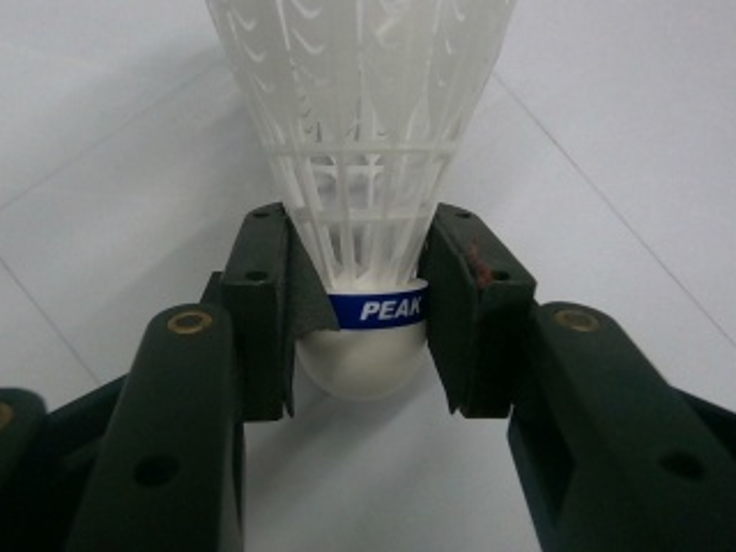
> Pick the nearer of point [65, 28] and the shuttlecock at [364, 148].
shuttlecock at [364, 148]
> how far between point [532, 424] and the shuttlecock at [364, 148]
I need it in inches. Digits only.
1.9
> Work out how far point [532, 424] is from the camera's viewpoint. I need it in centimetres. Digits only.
7.4
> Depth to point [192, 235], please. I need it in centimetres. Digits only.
10.9
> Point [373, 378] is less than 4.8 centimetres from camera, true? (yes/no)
No
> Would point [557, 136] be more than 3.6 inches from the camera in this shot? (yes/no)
Yes
